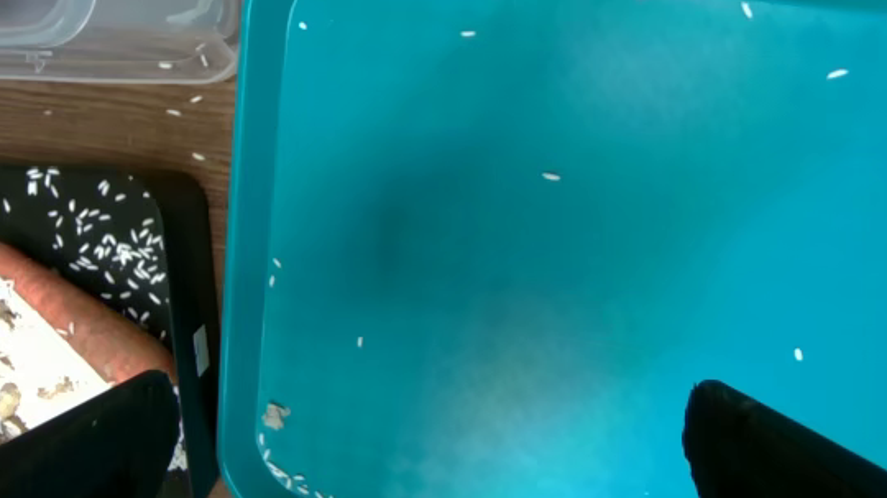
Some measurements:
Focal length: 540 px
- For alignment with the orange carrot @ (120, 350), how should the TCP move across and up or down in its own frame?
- The gripper should go 15.4 cm to the left and 10.3 cm down.
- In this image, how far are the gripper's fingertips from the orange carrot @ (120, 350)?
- That's about 22.8 cm.
